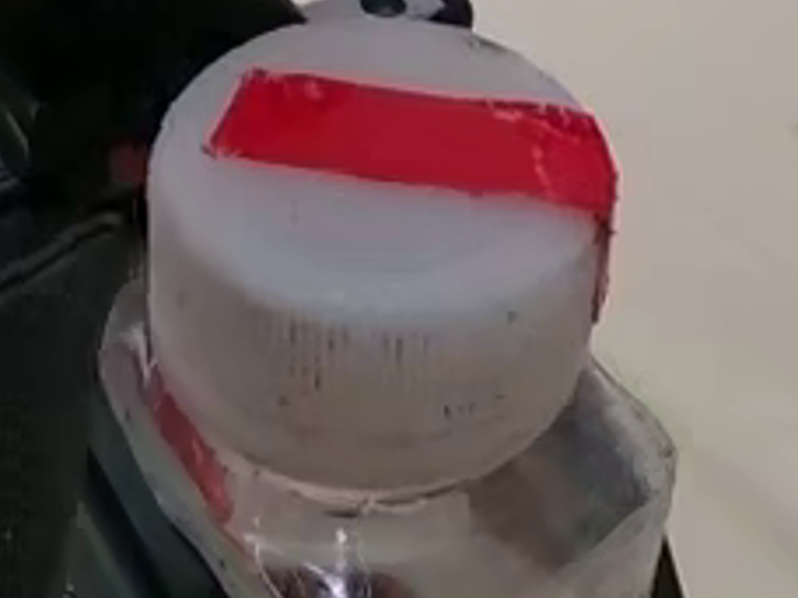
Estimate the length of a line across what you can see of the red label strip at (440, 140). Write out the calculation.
Actual span ≈ 3.3 cm
Opposite edges: (231, 100), (612, 173)
Span in pixels = √((612 − 231)² + (173 − 100)²) = 388 px
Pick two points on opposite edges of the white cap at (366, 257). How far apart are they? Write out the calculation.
Actual span ≈ 3.6 cm
Opposite edges: (152, 257), (603, 257)
Span in pixels = 603 − 152 = 451 px
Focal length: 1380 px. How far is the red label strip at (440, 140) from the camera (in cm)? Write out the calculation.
Depth = focal length × actual span / span in pixels = 1380 × 3.3 / 388 = 11.7 cm
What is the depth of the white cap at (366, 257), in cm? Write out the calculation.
Depth = focal length × actual span / span in pixels = 1380 × 3.6 / 451 = 11.0 cm
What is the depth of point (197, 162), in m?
0.11
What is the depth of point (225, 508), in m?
0.12
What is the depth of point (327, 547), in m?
0.12
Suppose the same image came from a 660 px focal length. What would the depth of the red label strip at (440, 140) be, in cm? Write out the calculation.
Depth = focal length × actual span / span in pixels = 660 × 3.3 / 388 = 5.6 cm
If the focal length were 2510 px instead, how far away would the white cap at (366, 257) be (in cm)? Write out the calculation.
Depth = focal length × actual span / span in pixels = 2510 × 3.6 / 451 = 20.0 cm
